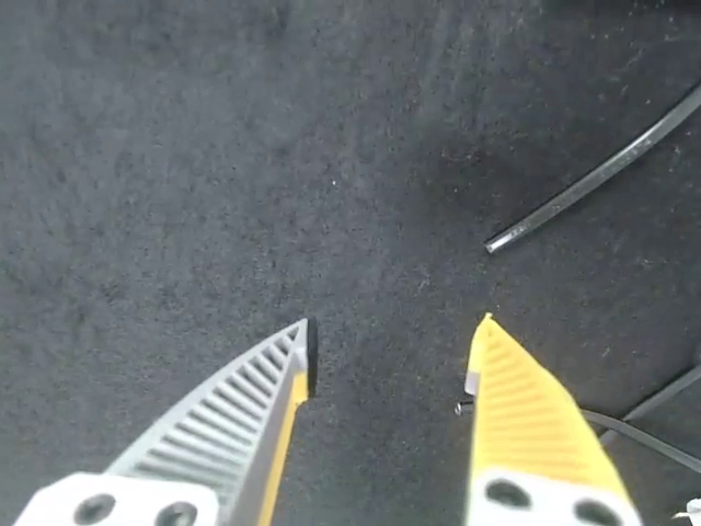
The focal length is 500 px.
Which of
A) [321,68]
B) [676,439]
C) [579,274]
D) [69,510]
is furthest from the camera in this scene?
[676,439]

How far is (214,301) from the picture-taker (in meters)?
0.184

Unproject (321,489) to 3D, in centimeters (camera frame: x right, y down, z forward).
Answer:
(-0.7, 10.0, 21.5)

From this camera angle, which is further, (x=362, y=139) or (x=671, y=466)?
(x=671, y=466)

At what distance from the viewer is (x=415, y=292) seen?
0.179 metres

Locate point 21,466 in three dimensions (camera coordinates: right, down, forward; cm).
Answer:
(-13.7, 9.1, 21.5)

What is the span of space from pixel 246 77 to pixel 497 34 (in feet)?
0.251

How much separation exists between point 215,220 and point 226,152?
0.079ft

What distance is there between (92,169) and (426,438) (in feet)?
0.527

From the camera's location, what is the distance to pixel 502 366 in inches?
4.28

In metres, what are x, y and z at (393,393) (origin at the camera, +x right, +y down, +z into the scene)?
(0.022, 0.054, 0.196)

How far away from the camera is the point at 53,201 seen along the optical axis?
171 mm

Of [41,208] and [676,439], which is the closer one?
[41,208]

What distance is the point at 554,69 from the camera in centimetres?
15.1

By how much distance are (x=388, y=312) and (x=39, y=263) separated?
12.7 cm

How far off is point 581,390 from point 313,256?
0.116 meters

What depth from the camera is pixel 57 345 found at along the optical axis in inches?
7.59

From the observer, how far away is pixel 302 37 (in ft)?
0.492

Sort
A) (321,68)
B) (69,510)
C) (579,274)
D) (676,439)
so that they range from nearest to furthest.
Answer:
(69,510) → (321,68) → (579,274) → (676,439)

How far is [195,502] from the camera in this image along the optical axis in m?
0.070

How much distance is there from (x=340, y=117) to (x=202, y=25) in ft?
0.161

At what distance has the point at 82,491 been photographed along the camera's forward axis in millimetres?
71

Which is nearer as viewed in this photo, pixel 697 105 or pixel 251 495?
pixel 251 495
